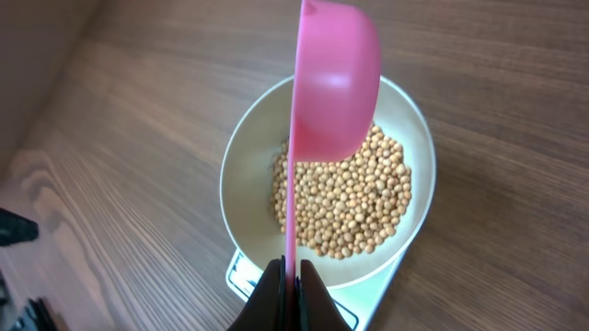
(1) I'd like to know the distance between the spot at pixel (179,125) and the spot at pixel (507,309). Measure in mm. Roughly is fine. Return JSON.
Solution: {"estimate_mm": 443}
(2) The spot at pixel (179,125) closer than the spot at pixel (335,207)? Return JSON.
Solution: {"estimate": false}
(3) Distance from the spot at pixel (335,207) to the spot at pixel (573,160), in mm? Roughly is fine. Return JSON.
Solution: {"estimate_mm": 189}
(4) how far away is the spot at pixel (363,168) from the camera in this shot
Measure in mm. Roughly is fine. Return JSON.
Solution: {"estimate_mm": 248}
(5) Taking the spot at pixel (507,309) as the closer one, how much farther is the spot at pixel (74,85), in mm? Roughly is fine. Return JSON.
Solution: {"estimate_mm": 440}
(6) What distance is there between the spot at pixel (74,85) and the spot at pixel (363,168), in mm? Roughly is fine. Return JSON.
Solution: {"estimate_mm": 713}
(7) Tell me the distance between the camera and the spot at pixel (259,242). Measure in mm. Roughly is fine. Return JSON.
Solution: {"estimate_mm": 249}
